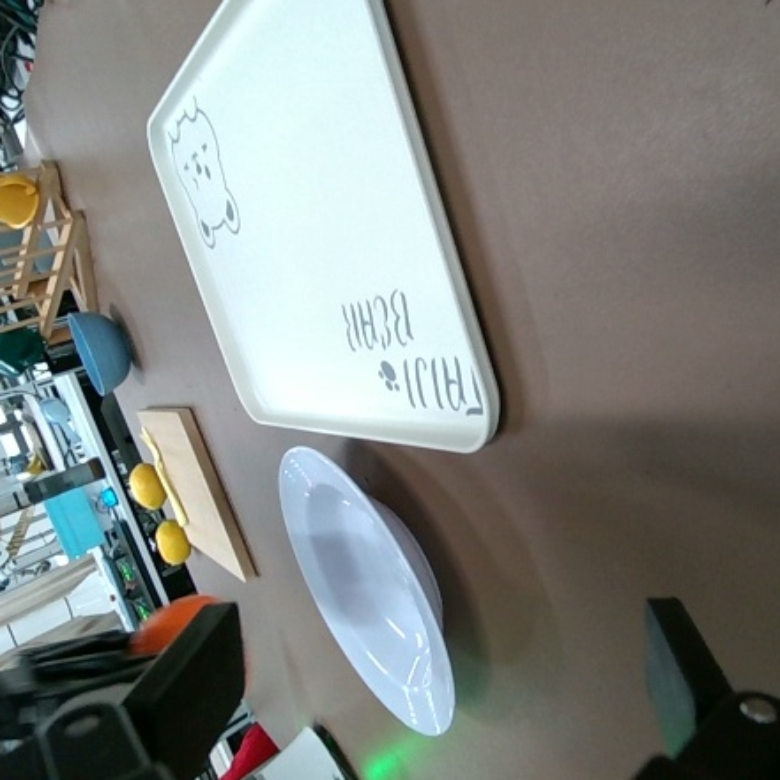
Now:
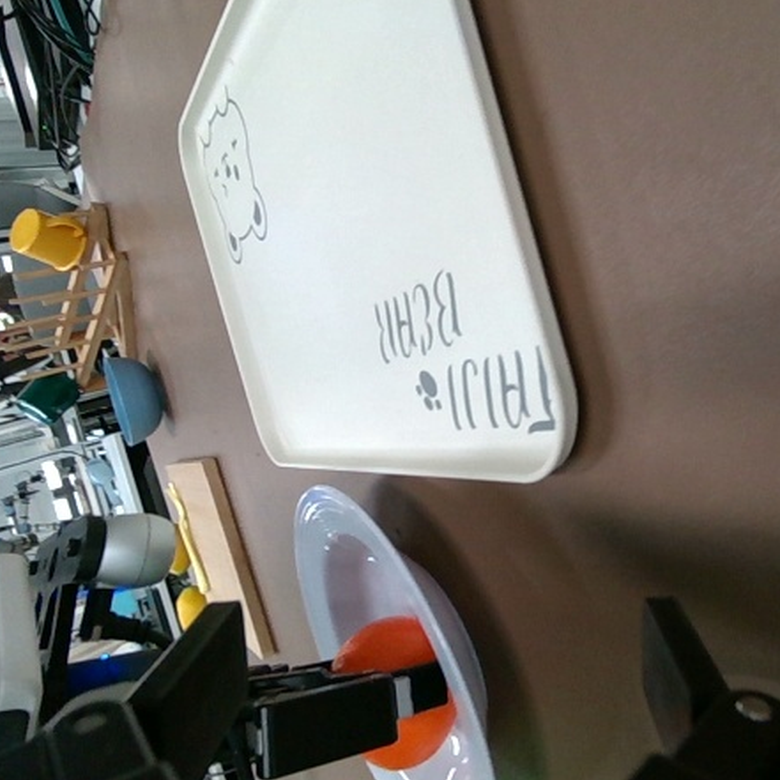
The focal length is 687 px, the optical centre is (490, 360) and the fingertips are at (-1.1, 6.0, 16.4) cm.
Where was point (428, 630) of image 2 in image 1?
[396, 559]
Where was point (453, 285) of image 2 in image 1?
[406, 301]
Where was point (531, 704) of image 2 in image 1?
[475, 606]
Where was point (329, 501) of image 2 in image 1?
[311, 459]
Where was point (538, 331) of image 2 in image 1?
[469, 348]
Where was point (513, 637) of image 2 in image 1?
[461, 560]
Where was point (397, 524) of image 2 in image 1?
[365, 474]
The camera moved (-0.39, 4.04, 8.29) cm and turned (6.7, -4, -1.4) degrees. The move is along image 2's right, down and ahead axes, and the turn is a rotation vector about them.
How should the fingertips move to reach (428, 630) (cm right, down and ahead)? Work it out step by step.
In image 1: (396, 559)
Lens distortion: small, but the parallax is too slight for a reliable depth
Depth ≈ 30.7 cm
Right of the camera = (x − centre x) × depth / focal length = (428 − 490) × 30.7 / 687 = -2.8 cm
Down from the camera = (y − centre y) × depth / focal length = (630 − 360) × 30.7 / 687 = 12.1 cm
Offset = (right, down, depth) − fingertips = (-2.8, 12.1, 30.7) − (-1.1, 6.0, 16.4) = (-1.7, 6.1, 14.3) cm
If I closed now, would that point be between the fingertips? no
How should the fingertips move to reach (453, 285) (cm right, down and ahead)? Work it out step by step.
In image 1: (406, 301)
Lens distortion: small
With the camera's turn undone = (406, 301) rotated by (-6.7, 4, 1.4) degrees = (455, 380)
Shift in y = 380 − 285 = 95 px
Pixels from centre = 380 − 360 = 20 px
Depth = (focal length × move down − pixels from centre × move ahead) / shift = (687 × 4.04 − 20 × 8.29) / 95 = (2775.48 − 165.8) / 95 = 2609.68 / 95 = 27.5 cm
Right of the camera = (x − centre x) × depth / focal length = (453 − 490) × 27.5 / 687 = -1.5 cm
Down from the camera = (y − centre y) × depth / focal length = (285 − 360) × 27.5 / 687 = -3.0 cm
Offset = (right, down, depth) − fingertips = (-1.5, -3.0, 27.5) − (-1.1, 6.0, 16.4) = (-0.4, -9.0, 11.1) cm
If I closed now, would that point be between the fingertips? no
